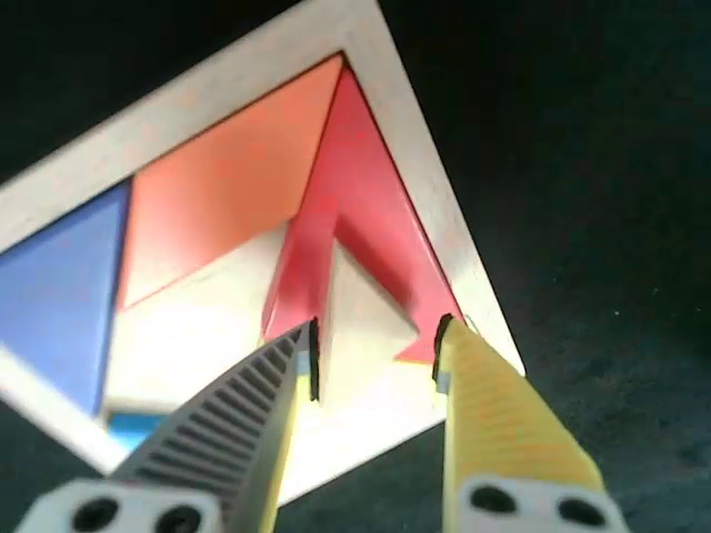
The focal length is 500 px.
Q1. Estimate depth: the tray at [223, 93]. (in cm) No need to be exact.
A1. approximately 11 cm

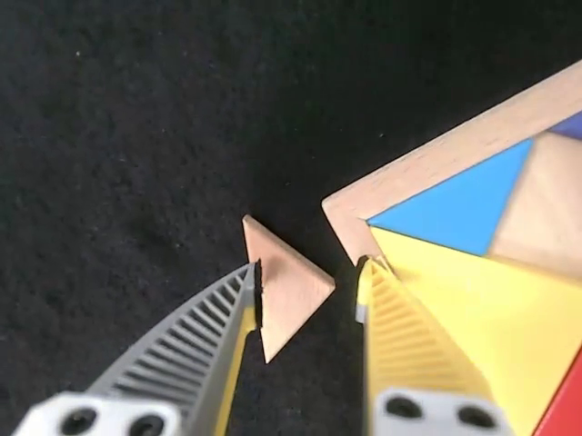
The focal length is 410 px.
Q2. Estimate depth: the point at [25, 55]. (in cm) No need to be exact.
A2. approximately 12 cm

